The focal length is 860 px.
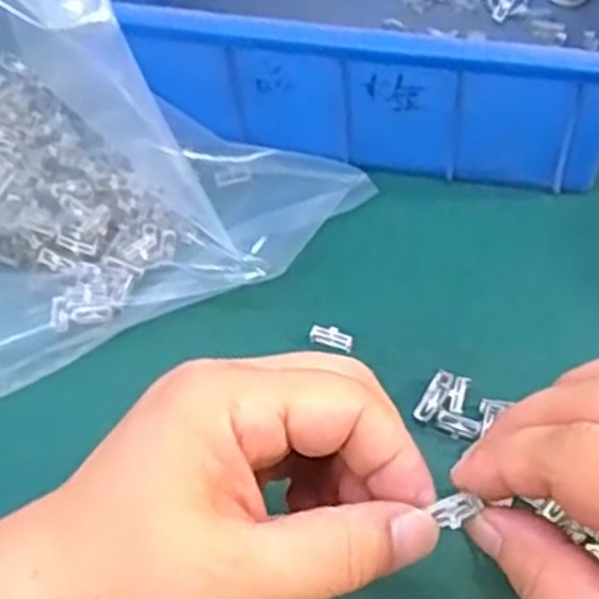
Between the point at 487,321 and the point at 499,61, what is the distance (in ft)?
0.32

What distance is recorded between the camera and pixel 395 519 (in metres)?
0.21

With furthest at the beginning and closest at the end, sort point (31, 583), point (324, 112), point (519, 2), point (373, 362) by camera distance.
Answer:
1. point (519, 2)
2. point (324, 112)
3. point (373, 362)
4. point (31, 583)

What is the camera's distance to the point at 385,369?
1.072 feet

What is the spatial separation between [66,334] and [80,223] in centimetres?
4.9

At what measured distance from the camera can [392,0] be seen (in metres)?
0.47

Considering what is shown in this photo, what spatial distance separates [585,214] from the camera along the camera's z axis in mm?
374

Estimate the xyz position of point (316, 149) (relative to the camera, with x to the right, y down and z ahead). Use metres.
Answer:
(0.009, -0.065, 0.395)

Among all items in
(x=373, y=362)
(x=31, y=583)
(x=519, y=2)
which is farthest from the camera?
(x=519, y=2)

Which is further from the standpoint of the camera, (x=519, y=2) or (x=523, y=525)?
(x=519, y=2)

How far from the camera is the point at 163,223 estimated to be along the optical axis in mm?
382

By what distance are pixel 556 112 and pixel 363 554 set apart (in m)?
0.22

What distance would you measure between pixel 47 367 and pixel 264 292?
0.09 m

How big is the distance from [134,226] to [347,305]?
3.78 inches

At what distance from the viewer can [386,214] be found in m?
0.39

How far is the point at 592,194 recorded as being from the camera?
381mm

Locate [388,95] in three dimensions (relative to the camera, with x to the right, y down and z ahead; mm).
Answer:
(37, -82, 368)

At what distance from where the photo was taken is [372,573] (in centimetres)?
20.5

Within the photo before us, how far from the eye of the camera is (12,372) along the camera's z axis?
33.9 centimetres

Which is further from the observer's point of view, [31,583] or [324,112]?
[324,112]

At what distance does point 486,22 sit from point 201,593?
13.80 inches

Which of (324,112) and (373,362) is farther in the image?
(324,112)

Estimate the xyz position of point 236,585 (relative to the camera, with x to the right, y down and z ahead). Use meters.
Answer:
(-0.015, 0.067, 0.195)
